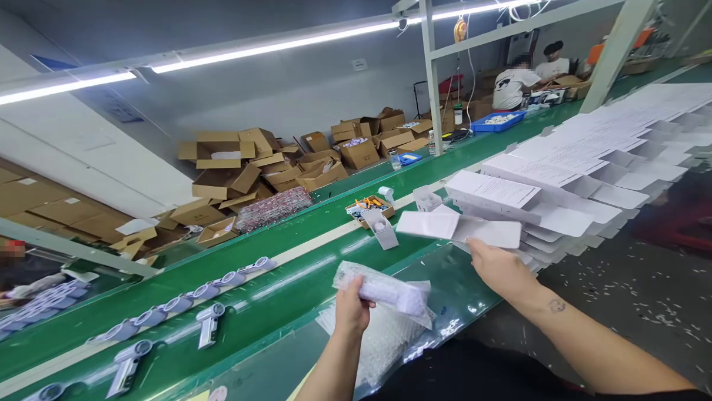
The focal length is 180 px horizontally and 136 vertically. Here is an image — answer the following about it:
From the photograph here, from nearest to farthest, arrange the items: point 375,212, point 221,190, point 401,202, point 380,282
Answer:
1. point 380,282
2. point 375,212
3. point 401,202
4. point 221,190

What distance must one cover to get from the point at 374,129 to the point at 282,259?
13.685ft

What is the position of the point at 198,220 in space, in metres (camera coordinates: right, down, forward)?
(-2.572, 0.424, 3.346)

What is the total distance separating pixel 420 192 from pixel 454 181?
0.33 metres

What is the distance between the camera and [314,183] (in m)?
2.35

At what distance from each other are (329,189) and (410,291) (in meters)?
1.15

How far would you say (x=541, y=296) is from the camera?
0.24m

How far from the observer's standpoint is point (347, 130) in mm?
3604

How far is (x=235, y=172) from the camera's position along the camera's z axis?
9.580 feet

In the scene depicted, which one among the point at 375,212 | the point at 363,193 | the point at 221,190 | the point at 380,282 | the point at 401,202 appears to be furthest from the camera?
the point at 221,190

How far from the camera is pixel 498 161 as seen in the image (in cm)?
41.7

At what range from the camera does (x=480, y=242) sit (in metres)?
0.30

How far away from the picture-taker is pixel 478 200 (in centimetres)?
38.2

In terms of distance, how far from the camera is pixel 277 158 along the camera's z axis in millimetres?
2825

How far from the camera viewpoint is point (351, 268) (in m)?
0.41

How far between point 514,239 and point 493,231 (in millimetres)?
40

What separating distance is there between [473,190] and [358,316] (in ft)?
1.34

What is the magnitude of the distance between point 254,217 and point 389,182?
936mm

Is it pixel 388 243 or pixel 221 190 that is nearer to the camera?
pixel 388 243

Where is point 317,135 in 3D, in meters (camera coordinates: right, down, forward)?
(-0.806, -1.862, 4.050)

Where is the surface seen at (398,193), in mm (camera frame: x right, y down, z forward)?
(368, -79, 1554)

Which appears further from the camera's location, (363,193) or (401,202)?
(363,193)
